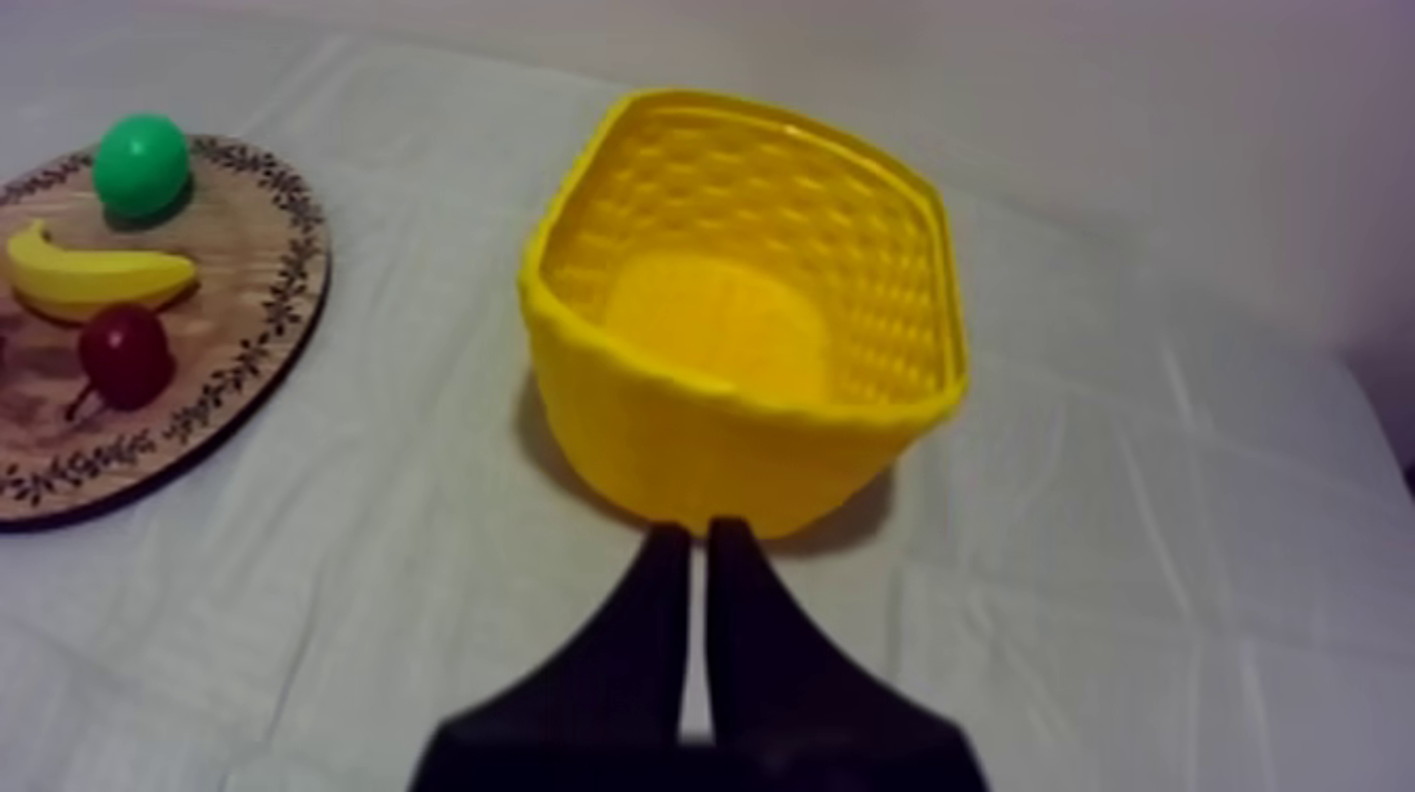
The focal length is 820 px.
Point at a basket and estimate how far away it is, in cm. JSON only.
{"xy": [744, 317], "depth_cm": 45.7}
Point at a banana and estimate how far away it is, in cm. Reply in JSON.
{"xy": [70, 281], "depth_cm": 31.5}
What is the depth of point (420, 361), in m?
0.383
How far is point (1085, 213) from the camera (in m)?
0.628
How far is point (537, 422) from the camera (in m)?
0.378
